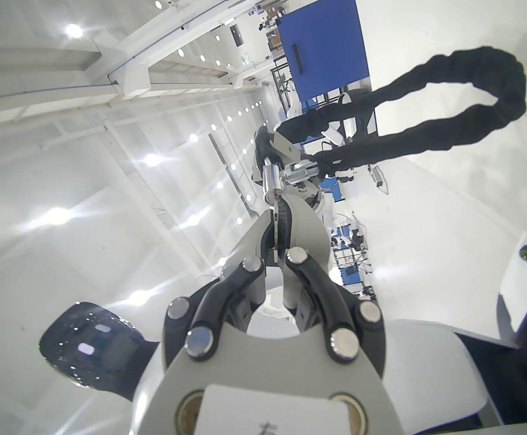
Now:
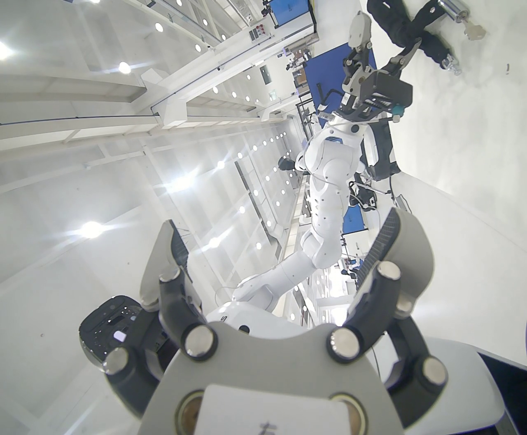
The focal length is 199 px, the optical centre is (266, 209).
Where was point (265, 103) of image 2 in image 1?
[238, 68]
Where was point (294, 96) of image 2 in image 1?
[268, 60]
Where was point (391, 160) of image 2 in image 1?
[369, 131]
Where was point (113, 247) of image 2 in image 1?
[84, 234]
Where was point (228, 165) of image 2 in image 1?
[201, 138]
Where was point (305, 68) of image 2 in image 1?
[279, 28]
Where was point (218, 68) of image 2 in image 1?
[182, 27]
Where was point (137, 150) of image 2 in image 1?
[97, 125]
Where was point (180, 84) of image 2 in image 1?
[139, 46]
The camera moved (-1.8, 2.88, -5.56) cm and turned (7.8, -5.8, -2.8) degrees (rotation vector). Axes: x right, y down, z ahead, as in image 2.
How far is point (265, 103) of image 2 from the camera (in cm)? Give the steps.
Same point in image 1: (238, 68)
Lens distortion: small
Corrected for the turn = (238, 68) rotated by (-7.8, 5.8, 2.8) degrees = (265, 106)
Disparity in y = 106 - 103 = 3 px, too small to triangulate
Estimated depth ≈ 727.6 cm
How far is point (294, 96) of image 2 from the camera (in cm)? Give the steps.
Same point in image 1: (268, 60)
Lens distortion: small
Corrected for the turn = (268, 60) rotated by (-7.8, 5.8, 2.8) degrees = (293, 98)
Disparity in y = 98 - 96 = 2 px, too small to triangulate
Estimated depth ≈ 679.4 cm
